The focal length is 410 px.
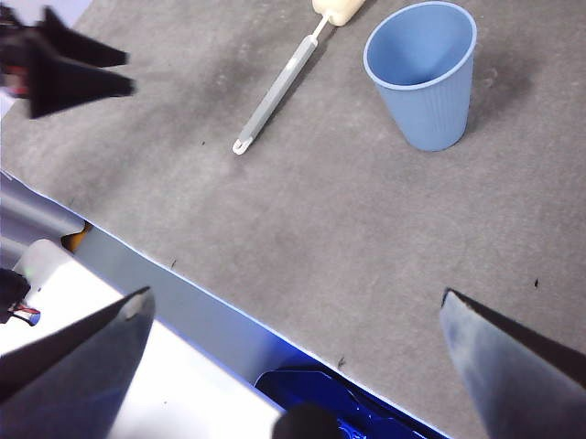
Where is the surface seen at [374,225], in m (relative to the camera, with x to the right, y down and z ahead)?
(0.068, 0.007, 0.381)

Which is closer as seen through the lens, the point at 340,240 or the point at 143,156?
the point at 340,240

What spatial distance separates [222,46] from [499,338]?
57.4 centimetres

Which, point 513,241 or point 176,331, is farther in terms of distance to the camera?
point 176,331

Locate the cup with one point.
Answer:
(427,74)

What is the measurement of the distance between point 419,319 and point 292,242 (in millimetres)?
141

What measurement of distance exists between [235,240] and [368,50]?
0.747 feet

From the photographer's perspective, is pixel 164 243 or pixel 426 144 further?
pixel 164 243

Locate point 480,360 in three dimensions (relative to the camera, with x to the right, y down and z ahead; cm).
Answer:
(4.8, 3.8, 11.1)

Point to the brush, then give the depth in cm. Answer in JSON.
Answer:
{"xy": [279, 91], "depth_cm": 47.9}

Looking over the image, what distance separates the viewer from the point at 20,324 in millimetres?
519

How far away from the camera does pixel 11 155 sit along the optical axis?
698 mm

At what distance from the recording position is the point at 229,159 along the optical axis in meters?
0.490

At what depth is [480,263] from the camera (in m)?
0.331

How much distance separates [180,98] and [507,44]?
40.5 centimetres

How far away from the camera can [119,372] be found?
108mm

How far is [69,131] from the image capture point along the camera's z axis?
654 millimetres

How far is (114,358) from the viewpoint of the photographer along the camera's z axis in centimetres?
10.5

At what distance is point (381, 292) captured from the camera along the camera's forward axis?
1.161ft
